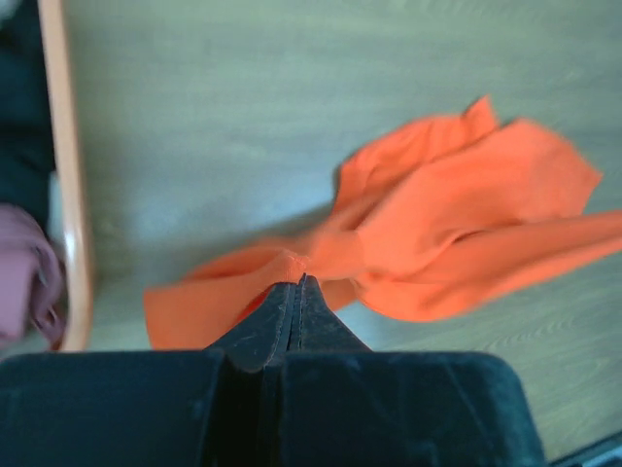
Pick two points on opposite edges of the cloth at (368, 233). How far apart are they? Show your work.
Physical size ≈ 17.7 cm
Opposite edges: (342, 166), (403, 319)
Size in pixels = √((403 - 342)² + (319 - 166)²) = 165 px
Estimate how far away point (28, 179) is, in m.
0.21
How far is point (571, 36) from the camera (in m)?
0.57
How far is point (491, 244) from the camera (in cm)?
44.4
